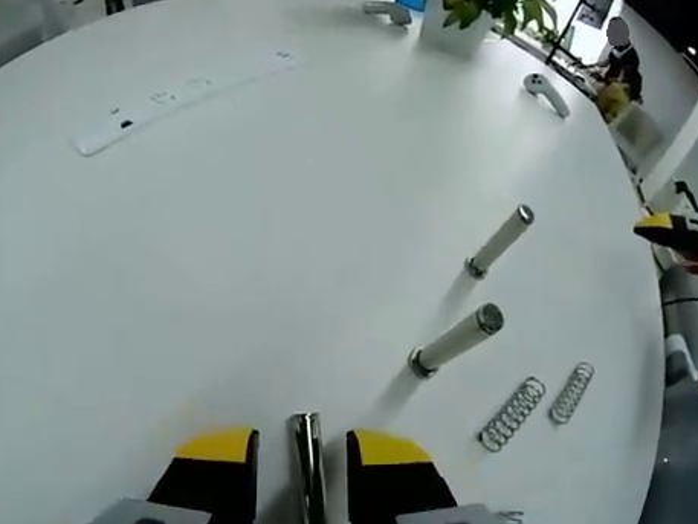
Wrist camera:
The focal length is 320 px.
The camera is separated from the surface at (x=541, y=361) by 17.9 cm.
The surface at (x=469, y=164) and the surface at (x=356, y=181) differ in depth, and the closer of them is the surface at (x=356, y=181).
From the viewpoint of this photo, the surface at (x=385, y=258) is 19.0 cm away.
